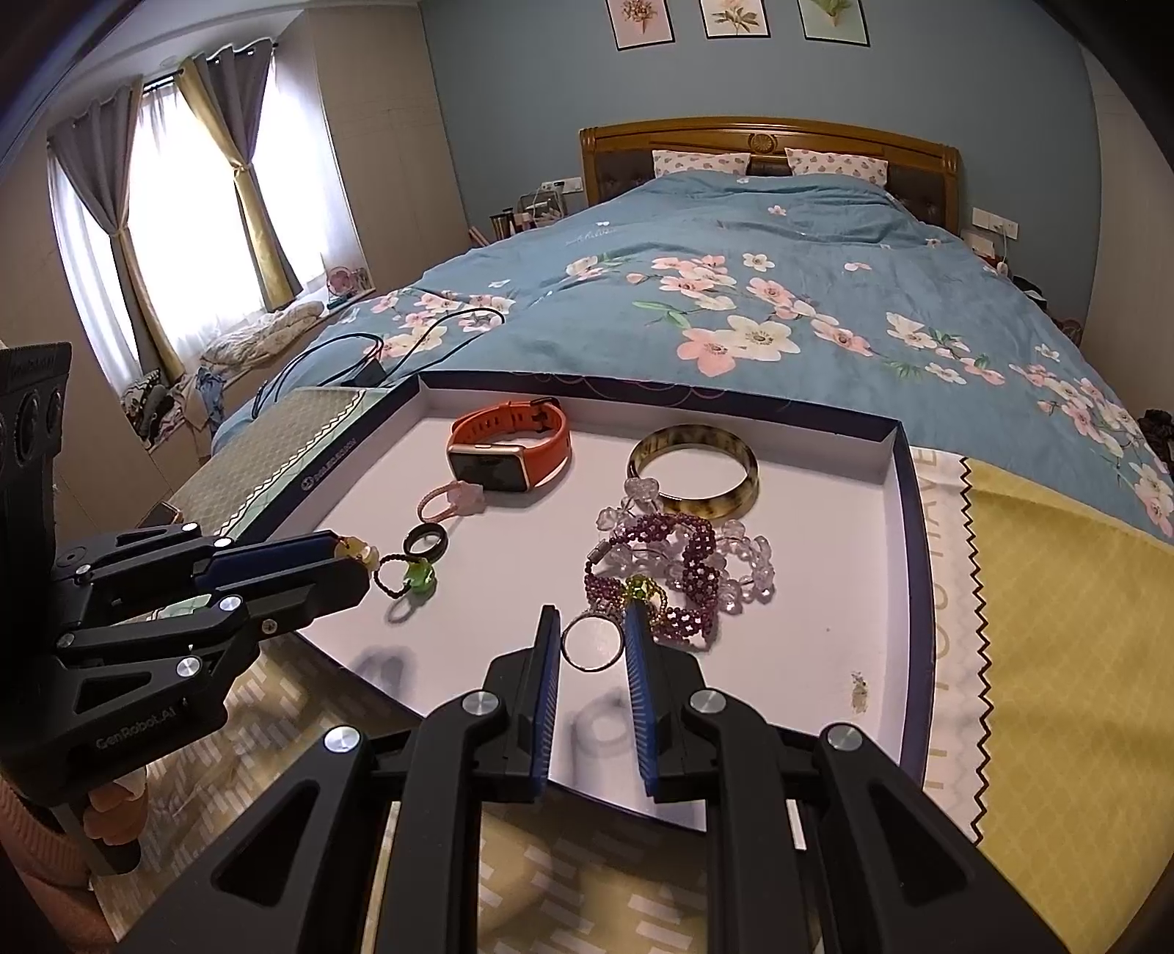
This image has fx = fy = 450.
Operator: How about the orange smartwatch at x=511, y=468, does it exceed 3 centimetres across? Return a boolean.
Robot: true
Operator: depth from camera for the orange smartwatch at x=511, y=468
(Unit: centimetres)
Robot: approximately 21.2 centimetres
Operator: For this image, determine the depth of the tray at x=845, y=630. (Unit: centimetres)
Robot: approximately 14.2 centimetres
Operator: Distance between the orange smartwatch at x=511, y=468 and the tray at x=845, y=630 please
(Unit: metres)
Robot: approximately 0.162 metres
